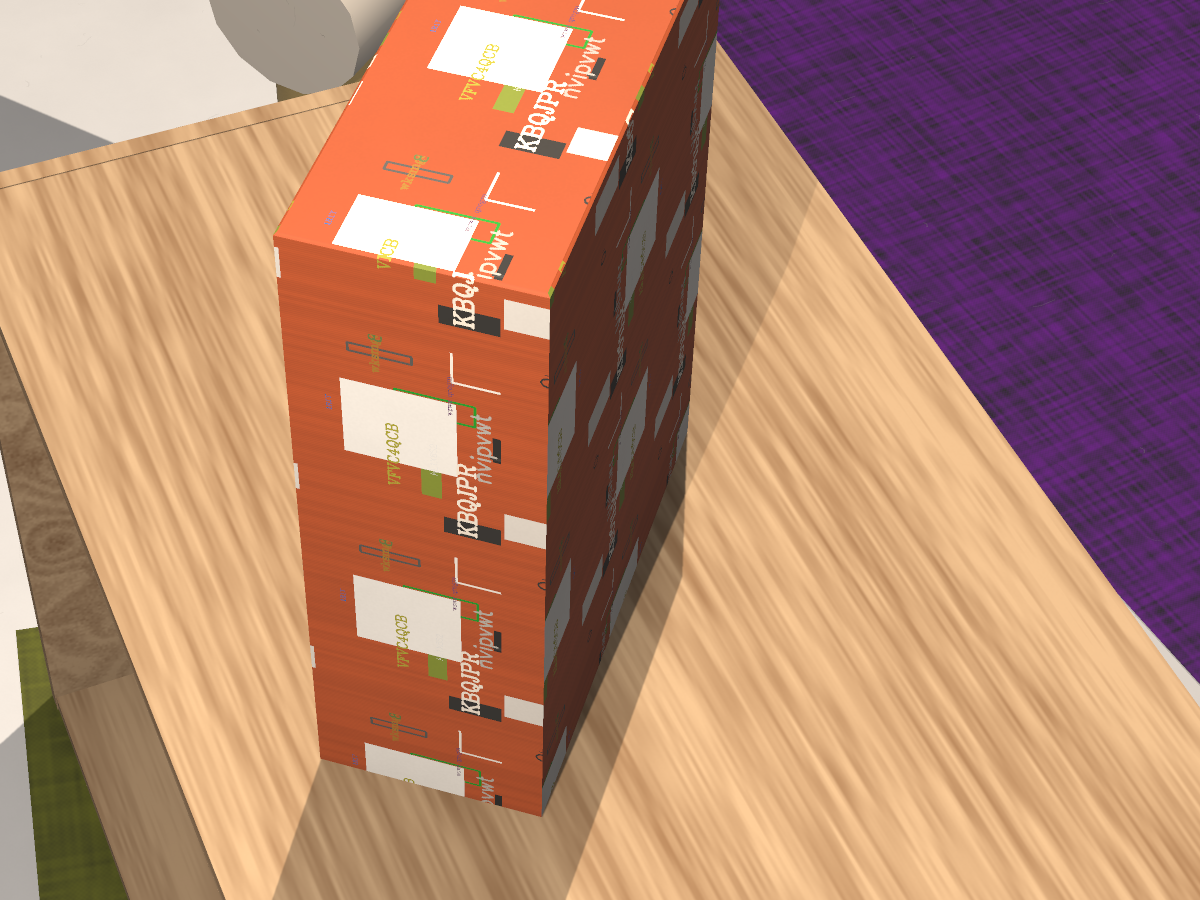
### Which is farther from the spot the photo was taken from, the box at (491, 371) or the point at (289, 492)? Tell me briefly.
The point at (289, 492) is more distant.

### Depth of the point at (469, 164) from the viewer? Roughly is fine. Tell me briefly.
Somewhere near 0.61 m.

### Guess how far the point at (620, 624) is from the lens. Roughly is fine. Tell me briefly.
0.78 m from the camera.

### The point at (469, 164) and the box at (491, 371): distance? Roughly is fine. Tell me briefly.
Best guess: 0.05 m.

### When you look at this photo, can you tell me which of the two, the point at (228, 33) or the point at (639, 730), is positioned farther away from the camera that took it? Tell me briefly.
The point at (228, 33), by depth.

